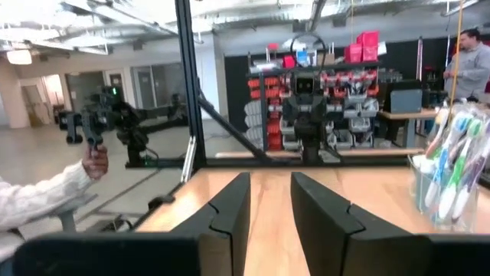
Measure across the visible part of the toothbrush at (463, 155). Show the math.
True span ~ 17.5 cm
Endpoints: (439, 218), (477, 120)
Apparent span = sqrt((477 - 439)**2 + (218 - 120)**2) = 105 px
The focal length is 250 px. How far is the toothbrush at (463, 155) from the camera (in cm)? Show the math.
Distance = focal length * true span / apparent span = 250 * 17.5 / 105 = 41.7 cm
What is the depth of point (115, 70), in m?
4.655
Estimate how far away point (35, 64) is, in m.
4.481
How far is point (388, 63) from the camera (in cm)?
385.6
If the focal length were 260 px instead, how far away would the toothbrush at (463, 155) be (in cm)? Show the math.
Distance = focal length * true span / apparent span = 260 * 17.5 / 105 = 43.3 cm
